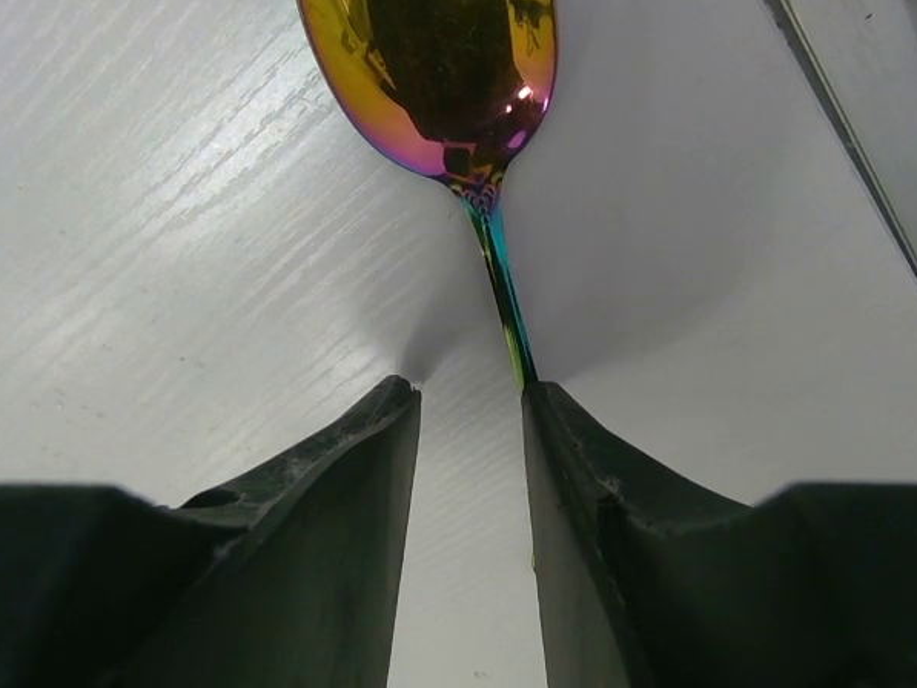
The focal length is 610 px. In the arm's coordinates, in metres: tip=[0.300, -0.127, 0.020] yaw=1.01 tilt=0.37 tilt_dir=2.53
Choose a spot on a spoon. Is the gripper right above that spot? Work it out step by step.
Spoon: at (433, 42)
Going straight down, the gripper lands at: (469, 373)
Offset right in the image ≈ -0.006 m
Offset up in the image ≈ 0.079 m
Image right, in the arm's axes = (cos(yaw), sin(yaw)) = (cos(1.01), sin(1.01)) = (0.532, 0.847)
Image up, in the arm's axes = (-sin(yaw), cos(yaw)) = (-0.847, 0.532)
Move = offset right × image right + offset up × image up = -0.006 × (0.532, 0.847) + 0.079 × (-0.847, 0.532) = (-0.070, 0.037) m
Goal = tip + move = (0.300, -0.127) + (-0.070, 0.037) = (0.230, -0.090) m
Length of the move = √((-0.070)² + 0.037²) = 0.079 m
Lined up (within 0.02 m)? 0.079 ≥ 0.02, so no
